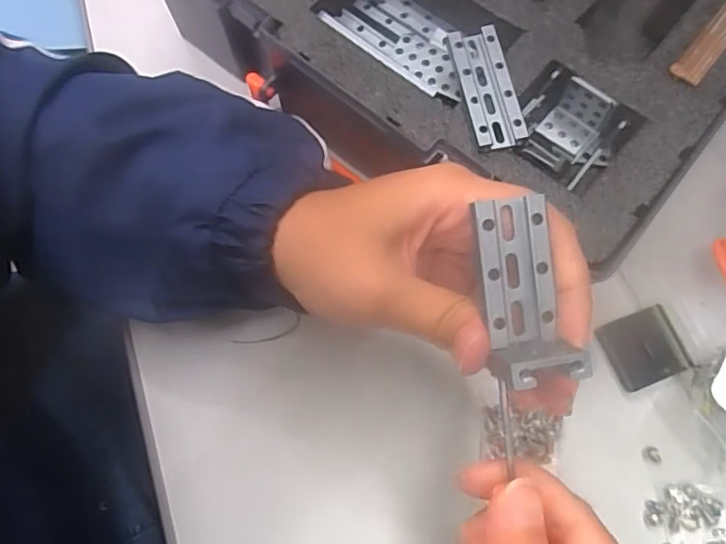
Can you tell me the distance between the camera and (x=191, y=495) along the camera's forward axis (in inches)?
10.97

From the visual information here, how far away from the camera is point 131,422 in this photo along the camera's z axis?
419 mm

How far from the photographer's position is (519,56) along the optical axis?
0.915ft

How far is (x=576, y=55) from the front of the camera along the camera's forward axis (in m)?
0.276

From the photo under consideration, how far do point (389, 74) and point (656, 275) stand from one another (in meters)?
0.184

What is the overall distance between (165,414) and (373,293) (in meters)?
0.156

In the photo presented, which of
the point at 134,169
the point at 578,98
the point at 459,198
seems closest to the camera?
the point at 459,198

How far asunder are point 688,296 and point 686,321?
16mm

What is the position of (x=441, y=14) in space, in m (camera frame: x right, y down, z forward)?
(0.044, -0.143, 0.312)

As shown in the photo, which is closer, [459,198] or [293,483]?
[459,198]

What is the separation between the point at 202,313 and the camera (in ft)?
0.993

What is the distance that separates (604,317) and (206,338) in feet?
0.706

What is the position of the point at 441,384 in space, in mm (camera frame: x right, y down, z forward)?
(41, 59, 295)

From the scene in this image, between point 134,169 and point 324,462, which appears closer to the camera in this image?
point 134,169

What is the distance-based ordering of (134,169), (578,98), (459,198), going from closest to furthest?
(459,198)
(134,169)
(578,98)

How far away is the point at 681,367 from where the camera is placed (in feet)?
0.979

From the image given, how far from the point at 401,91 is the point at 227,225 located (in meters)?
0.113

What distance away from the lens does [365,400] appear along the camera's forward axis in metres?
0.294

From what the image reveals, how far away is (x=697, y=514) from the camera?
0.277 m

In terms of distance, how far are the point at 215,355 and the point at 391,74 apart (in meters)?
0.170

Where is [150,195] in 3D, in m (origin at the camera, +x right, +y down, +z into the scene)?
(-0.092, -0.033, 0.244)

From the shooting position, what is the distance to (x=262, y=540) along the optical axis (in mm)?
276
